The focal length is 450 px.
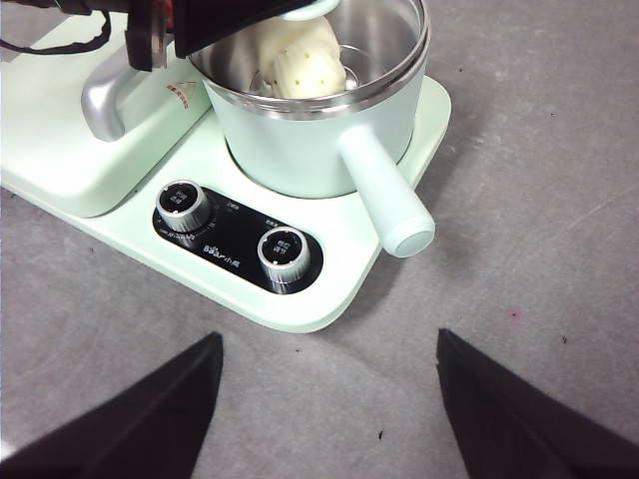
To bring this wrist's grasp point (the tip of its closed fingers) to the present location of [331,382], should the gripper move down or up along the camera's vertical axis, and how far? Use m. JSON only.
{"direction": "down", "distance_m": 0.073}

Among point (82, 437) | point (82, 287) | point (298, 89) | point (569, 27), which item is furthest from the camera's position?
point (569, 27)

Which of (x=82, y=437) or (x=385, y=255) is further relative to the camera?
(x=385, y=255)

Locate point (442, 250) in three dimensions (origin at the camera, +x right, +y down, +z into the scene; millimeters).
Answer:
(95, 11, 371)

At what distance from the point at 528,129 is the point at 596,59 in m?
0.134

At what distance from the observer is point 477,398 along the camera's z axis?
0.093 m

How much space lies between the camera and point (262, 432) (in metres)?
0.306

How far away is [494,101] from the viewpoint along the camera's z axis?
1.496 feet

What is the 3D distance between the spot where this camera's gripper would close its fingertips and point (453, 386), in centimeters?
3.4

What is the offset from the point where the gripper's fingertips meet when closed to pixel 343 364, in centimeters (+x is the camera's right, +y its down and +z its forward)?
(1.1, 6.2, 20.3)

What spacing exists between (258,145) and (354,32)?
0.131 meters

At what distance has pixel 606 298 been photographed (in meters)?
0.342

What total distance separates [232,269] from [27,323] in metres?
0.182

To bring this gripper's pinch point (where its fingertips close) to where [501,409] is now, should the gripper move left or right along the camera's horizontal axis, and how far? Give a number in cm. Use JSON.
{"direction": "right", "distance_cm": 3.1}

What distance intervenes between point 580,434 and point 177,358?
0.267 feet

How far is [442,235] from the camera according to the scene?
1.243 feet

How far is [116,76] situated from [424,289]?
0.895ft

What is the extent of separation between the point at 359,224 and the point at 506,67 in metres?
0.285

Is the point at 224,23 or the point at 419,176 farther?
the point at 419,176

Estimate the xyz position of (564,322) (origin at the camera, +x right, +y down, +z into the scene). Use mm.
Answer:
(175, 63, 335)

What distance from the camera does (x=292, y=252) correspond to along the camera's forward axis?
0.959 ft

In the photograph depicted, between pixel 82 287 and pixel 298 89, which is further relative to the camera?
pixel 82 287

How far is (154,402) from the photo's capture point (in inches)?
3.33

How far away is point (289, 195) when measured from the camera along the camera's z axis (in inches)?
13.34

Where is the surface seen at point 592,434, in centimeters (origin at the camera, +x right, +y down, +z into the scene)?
(4.3, 3.2, 7.3)

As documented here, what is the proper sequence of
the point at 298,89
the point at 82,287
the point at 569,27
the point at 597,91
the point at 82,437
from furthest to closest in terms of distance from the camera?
the point at 569,27
the point at 597,91
the point at 82,287
the point at 298,89
the point at 82,437

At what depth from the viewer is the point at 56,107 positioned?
0.349 meters
